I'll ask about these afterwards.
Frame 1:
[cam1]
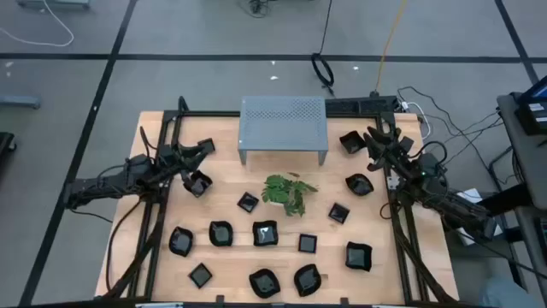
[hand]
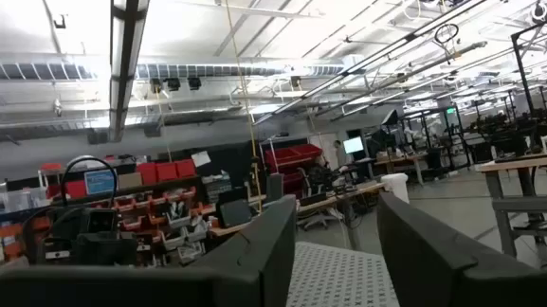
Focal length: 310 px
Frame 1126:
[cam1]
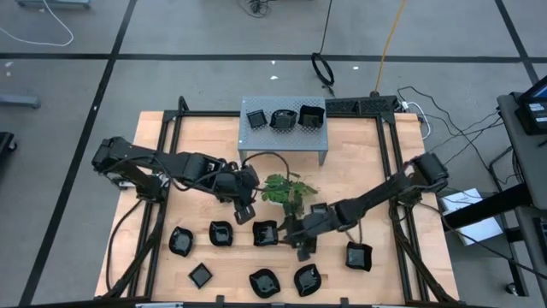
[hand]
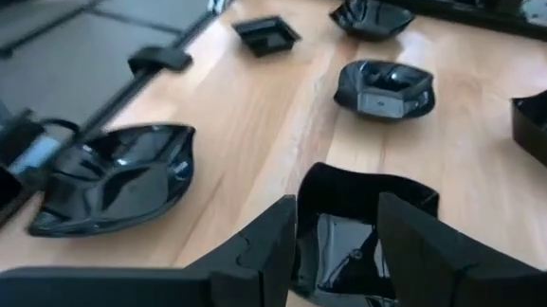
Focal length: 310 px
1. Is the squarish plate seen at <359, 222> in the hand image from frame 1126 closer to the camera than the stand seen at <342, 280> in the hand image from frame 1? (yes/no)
Yes.
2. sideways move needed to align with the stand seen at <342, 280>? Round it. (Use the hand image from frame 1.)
Right 3 cm.
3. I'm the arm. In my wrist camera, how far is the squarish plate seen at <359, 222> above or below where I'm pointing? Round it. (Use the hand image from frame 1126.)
Down 6 cm.
